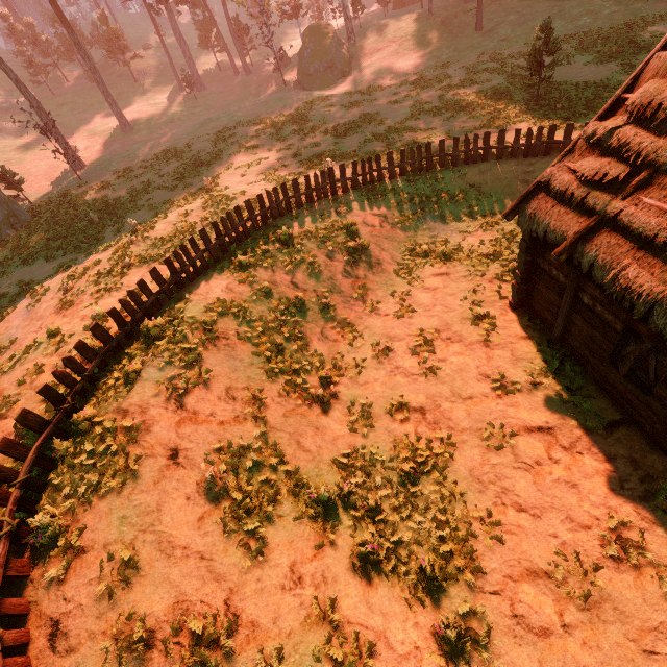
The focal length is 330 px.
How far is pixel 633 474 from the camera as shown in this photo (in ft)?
22.8

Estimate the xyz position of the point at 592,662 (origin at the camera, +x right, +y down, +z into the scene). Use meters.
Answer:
(4.17, 5.30, 5.38)

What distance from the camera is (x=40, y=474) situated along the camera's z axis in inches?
276

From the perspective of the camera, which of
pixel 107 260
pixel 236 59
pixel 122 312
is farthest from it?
pixel 236 59

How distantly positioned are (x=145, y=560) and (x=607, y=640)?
7864 millimetres

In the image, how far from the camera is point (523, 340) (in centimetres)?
986

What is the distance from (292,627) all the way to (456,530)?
366cm

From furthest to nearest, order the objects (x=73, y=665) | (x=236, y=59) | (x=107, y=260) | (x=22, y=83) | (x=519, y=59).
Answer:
(x=236, y=59) → (x=22, y=83) → (x=519, y=59) → (x=107, y=260) → (x=73, y=665)

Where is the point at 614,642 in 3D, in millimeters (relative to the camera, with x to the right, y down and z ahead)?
(4596, 5056, 5457)

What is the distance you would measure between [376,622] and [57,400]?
26.3ft

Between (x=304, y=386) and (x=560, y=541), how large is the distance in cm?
677

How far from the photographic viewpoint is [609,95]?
1714cm

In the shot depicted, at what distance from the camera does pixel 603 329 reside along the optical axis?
7.69 meters

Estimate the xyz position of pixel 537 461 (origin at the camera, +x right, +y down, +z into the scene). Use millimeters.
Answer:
(4625, 2898, 7570)

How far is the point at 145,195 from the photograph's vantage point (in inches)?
947

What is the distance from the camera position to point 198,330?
978 centimetres

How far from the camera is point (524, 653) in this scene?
5617 millimetres

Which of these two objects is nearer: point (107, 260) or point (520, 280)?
point (520, 280)

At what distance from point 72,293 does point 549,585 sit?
1618 centimetres

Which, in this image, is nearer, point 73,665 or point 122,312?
point 73,665

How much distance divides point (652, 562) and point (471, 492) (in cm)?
308

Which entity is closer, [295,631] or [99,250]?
[295,631]

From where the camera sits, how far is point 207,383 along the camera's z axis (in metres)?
8.66
